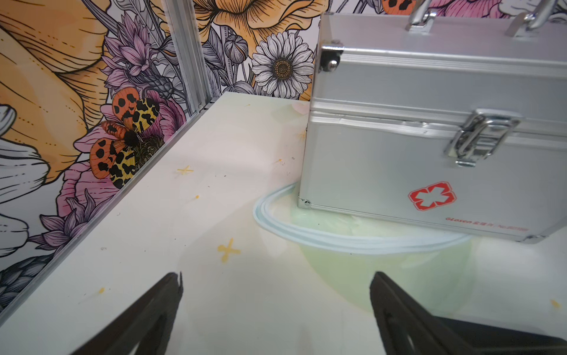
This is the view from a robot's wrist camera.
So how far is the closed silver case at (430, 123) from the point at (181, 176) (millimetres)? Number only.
288

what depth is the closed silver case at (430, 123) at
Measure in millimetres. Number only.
146

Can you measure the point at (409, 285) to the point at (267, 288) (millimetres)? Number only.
132

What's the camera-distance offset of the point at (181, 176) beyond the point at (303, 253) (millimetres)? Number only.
79

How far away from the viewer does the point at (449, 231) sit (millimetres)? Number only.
222

